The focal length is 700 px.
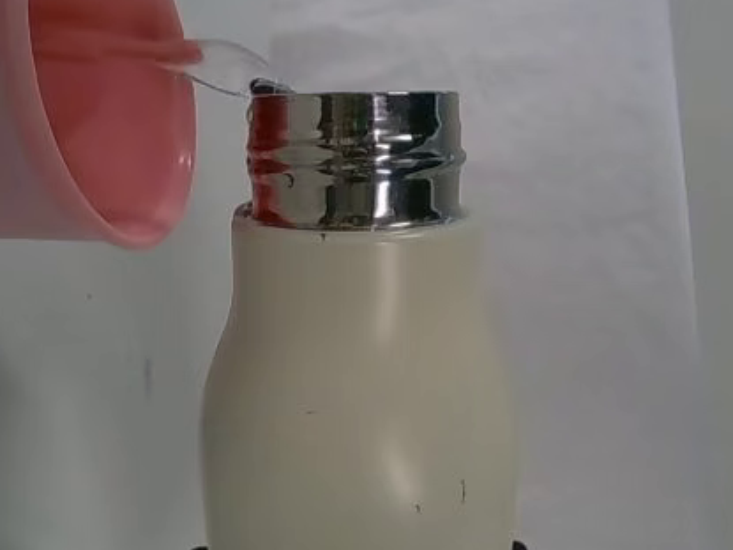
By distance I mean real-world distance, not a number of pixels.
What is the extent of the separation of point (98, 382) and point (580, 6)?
0.487 meters

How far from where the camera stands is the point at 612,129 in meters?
0.548

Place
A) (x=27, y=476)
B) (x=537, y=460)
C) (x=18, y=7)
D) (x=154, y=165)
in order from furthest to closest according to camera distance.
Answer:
(x=537, y=460)
(x=27, y=476)
(x=154, y=165)
(x=18, y=7)

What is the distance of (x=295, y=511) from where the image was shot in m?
0.127

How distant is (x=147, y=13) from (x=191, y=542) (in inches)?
10.75

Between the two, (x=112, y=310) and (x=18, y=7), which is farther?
(x=112, y=310)

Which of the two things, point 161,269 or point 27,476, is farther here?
point 161,269

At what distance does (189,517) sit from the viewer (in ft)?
1.128

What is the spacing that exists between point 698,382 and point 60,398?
42.2 cm

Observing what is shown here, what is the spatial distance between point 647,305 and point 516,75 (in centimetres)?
20.7

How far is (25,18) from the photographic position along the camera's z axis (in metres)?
0.108

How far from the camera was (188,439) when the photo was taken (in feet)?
1.145

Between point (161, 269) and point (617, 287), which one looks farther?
point (617, 287)

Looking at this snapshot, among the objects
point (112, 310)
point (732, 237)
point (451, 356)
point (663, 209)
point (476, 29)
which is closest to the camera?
point (451, 356)

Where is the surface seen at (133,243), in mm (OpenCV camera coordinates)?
(-47, -6, 138)

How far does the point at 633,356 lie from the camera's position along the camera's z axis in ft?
1.629

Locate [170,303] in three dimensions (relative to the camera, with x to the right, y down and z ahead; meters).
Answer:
(-0.098, 0.014, 0.343)

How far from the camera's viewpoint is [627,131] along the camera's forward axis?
0.545 metres

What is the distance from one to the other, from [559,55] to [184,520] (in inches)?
17.61

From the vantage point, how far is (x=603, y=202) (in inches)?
20.96

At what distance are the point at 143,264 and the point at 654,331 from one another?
0.359 meters

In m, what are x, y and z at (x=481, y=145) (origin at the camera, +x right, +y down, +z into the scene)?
(0.089, -0.099, 0.559)

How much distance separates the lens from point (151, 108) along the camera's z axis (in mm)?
166
